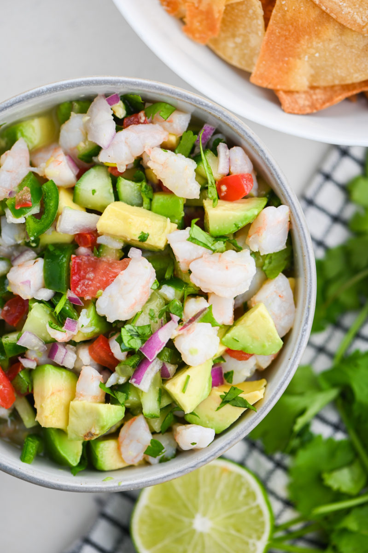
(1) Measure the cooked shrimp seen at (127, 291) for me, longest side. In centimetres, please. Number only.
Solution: 2.2
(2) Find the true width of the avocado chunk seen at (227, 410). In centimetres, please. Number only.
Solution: 1.3
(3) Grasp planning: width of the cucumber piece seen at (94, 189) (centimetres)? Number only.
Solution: 1.3
